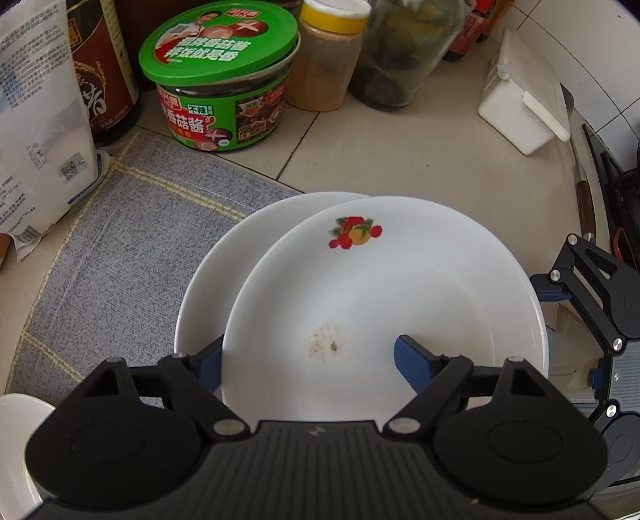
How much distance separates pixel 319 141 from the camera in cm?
22.0

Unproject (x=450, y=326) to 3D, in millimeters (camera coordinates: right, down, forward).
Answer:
(80, 34, 163)

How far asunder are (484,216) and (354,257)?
6.16 inches

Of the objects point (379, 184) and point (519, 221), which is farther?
point (519, 221)

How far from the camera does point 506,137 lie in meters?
0.279

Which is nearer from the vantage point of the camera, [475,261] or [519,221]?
[475,261]

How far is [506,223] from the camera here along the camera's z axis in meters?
0.242

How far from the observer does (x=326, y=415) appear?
0.137 metres

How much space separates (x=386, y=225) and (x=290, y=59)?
117mm

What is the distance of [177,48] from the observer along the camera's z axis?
130 mm

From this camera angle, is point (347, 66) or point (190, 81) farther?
point (347, 66)

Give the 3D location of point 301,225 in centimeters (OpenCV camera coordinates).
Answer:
(-0.7, -2.1, 14.7)

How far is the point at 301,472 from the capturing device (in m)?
0.047

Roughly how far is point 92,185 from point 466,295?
0.856ft

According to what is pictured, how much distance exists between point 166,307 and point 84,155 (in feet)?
0.384

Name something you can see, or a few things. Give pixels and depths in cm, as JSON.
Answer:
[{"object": "green-lidded jar", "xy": [220, 80], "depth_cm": 13.1}, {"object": "white box", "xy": [520, 104], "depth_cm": 22.8}]

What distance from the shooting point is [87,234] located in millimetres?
163

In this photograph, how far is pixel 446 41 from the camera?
0.534 ft
